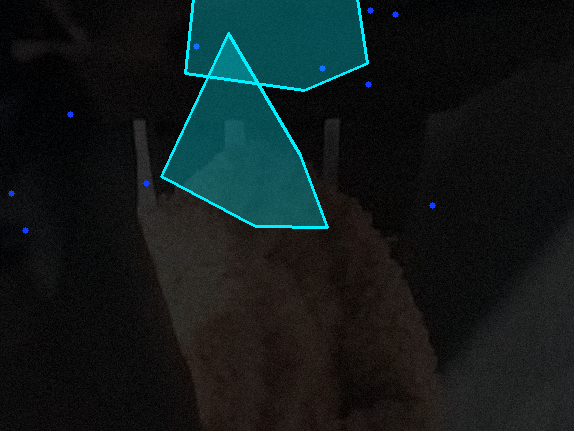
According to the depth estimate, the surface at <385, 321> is 3.3 inches from the camera.
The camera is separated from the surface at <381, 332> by 3.3 inches.
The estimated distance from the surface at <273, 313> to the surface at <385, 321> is 0.6 inches.
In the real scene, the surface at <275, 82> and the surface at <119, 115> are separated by 0.8 inches, point to point.
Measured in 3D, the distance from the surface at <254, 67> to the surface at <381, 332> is 1.6 inches.
